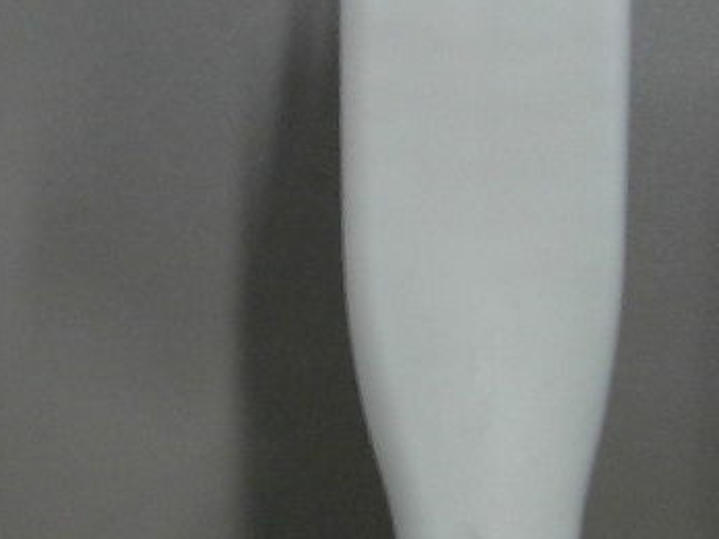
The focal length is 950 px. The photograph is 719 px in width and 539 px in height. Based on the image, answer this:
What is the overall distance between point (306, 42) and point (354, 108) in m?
0.126

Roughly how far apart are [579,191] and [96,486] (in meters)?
0.176

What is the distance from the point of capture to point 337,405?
0.820 ft

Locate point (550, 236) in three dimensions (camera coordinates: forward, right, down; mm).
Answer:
(125, 25, -4)

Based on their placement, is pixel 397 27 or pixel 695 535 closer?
pixel 397 27

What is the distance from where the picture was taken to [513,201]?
12.5 cm

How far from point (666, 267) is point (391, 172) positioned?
139 mm

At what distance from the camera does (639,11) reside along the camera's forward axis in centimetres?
24.2

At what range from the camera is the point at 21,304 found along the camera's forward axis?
0.841 feet

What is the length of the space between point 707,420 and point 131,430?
0.488 ft

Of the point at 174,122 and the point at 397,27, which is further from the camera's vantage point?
the point at 174,122

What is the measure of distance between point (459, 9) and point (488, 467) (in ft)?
0.198

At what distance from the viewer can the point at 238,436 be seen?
0.252 meters

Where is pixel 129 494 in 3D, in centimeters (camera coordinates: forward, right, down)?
(25.5, -6.0, 5.9)

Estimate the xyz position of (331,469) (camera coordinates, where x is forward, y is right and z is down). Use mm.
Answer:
(250, -7, 52)

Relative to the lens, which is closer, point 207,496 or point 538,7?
point 538,7

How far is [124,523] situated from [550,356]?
0.164 metres

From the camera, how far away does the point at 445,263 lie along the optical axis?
4.94 inches

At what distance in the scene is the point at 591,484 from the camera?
245mm

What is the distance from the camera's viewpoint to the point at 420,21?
0.124 meters

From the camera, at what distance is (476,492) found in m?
0.127
